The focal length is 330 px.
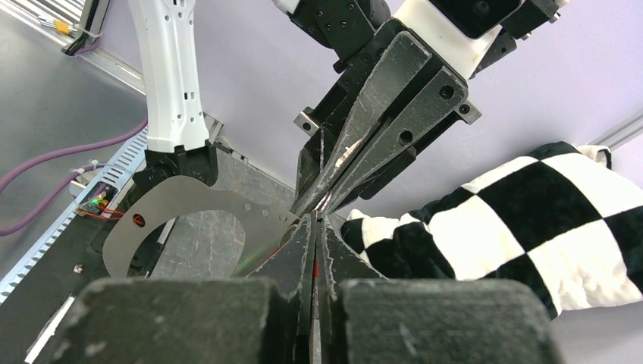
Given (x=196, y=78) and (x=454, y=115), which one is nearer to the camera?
(x=454, y=115)

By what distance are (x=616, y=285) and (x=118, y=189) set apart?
0.824 meters

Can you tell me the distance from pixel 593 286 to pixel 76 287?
0.780m

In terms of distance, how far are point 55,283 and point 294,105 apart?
1.705 ft

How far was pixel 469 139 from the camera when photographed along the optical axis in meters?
0.767

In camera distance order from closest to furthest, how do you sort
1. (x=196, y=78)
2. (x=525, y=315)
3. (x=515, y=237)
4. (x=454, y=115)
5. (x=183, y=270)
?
(x=525, y=315), (x=454, y=115), (x=196, y=78), (x=183, y=270), (x=515, y=237)

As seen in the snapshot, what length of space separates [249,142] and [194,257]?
35.9 centimetres

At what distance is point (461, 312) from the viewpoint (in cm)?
3.2

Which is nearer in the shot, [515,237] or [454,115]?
[454,115]

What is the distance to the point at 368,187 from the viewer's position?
23.4 centimetres

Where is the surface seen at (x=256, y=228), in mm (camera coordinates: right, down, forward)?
(-34, 25, 178)

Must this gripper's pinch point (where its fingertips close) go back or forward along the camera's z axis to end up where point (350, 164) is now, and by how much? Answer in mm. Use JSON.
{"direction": "forward", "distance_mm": 26}

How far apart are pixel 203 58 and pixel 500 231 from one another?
67.1 cm

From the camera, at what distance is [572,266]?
564mm

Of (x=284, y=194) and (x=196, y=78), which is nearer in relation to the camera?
(x=196, y=78)

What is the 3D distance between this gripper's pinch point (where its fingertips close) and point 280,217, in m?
0.032

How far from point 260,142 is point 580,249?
67.0 cm

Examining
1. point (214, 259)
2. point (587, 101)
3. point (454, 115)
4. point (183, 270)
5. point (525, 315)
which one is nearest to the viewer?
point (525, 315)

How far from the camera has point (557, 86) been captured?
68.1 centimetres

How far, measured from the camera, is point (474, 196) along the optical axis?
68.2 cm

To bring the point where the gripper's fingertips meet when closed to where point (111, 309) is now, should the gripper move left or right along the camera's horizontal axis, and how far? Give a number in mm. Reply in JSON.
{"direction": "left", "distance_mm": 19}

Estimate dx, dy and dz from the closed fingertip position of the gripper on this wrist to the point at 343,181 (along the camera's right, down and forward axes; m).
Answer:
(0.014, -0.018, 0.023)

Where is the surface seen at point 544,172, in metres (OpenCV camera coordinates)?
(0.446, -0.021, 0.644)

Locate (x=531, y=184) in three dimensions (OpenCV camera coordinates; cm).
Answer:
(41.4, 0.3, 63.8)

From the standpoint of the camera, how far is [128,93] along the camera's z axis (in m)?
0.623

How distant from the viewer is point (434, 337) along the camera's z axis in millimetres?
30

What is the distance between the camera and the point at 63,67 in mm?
562
